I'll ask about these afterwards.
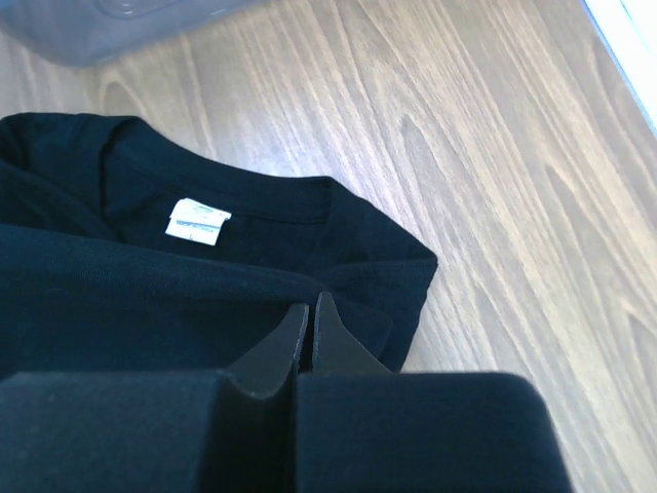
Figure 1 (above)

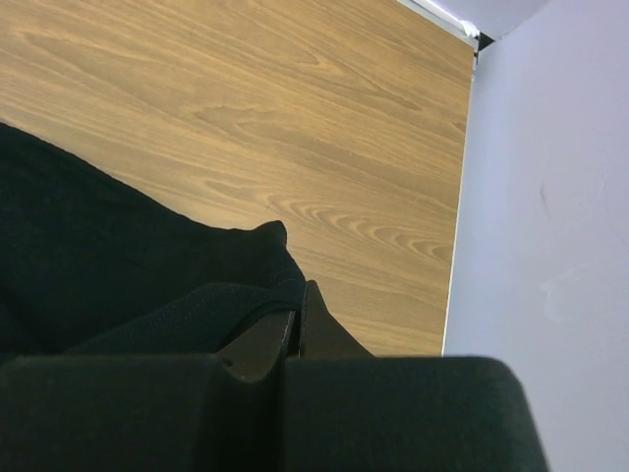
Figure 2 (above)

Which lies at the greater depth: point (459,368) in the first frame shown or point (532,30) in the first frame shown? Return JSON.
{"estimate": "point (532,30) in the first frame shown"}
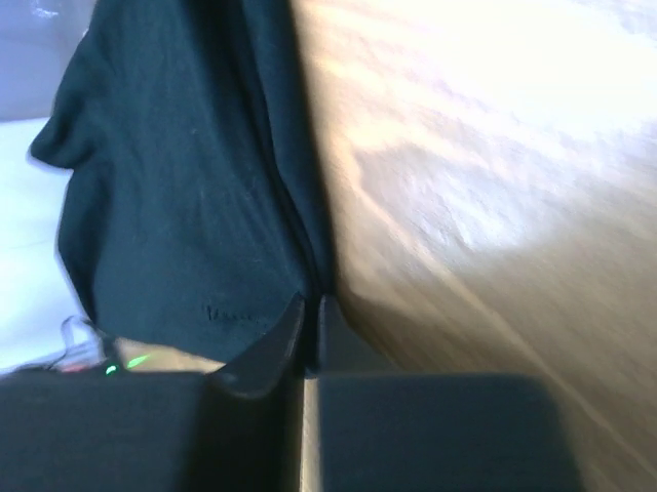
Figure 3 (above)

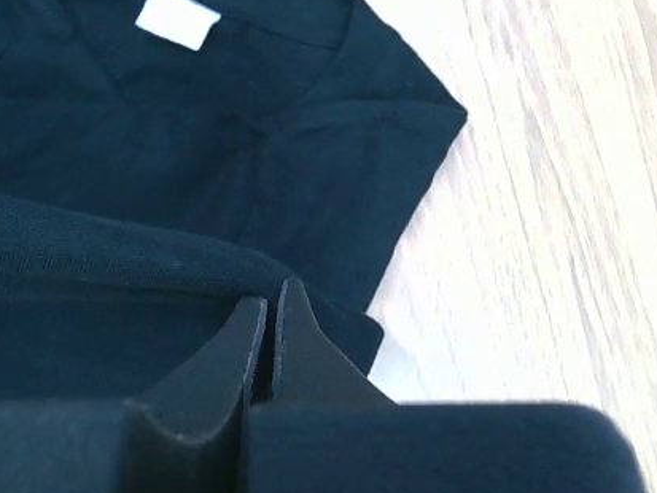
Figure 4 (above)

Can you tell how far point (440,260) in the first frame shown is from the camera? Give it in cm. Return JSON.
{"estimate_cm": 23.9}
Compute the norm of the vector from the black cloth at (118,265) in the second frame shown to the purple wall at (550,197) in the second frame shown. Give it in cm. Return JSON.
{"estimate_cm": 42.4}
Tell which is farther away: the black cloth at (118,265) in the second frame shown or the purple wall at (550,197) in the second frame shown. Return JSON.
{"estimate": "purple wall"}
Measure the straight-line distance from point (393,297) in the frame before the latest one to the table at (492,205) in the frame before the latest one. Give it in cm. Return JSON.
{"estimate_cm": 4.4}
